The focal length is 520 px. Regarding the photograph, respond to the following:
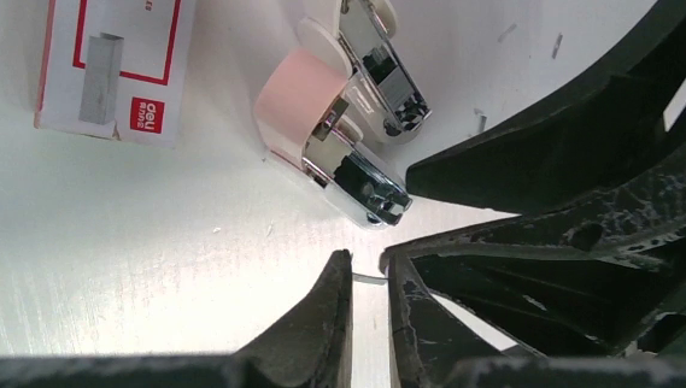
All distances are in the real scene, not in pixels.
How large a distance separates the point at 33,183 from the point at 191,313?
0.069 meters

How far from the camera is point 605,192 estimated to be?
0.128 meters

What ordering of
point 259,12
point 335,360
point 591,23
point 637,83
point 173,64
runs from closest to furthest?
1. point 335,360
2. point 637,83
3. point 173,64
4. point 259,12
5. point 591,23

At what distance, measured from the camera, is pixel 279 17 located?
19.1 cm

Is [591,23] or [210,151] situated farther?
[591,23]

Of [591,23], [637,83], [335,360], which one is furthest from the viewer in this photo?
[591,23]

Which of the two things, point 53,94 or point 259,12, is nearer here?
point 53,94

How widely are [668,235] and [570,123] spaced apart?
6.6 cm

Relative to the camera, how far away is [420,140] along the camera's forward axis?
22.6cm

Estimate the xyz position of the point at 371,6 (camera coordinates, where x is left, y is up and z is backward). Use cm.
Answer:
(-1.0, 6.5, -18.0)

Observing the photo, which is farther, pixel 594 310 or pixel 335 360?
pixel 594 310

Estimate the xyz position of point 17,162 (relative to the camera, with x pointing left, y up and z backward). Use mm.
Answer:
(99, 10, -165)

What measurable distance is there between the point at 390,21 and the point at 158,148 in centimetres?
9.3

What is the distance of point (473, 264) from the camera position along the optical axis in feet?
0.545

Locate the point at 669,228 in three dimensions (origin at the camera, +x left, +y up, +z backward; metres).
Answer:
(-0.070, -0.007, -0.106)

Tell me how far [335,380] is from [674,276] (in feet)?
0.299

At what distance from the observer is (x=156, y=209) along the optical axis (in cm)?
18.5

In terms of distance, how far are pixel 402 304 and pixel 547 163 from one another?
0.335 ft

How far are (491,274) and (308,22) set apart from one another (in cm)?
10.4

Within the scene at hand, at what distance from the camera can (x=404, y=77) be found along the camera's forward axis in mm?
197

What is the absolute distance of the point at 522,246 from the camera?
0.143 metres

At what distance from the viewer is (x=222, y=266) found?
0.199 m

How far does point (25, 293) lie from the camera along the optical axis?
0.172 m
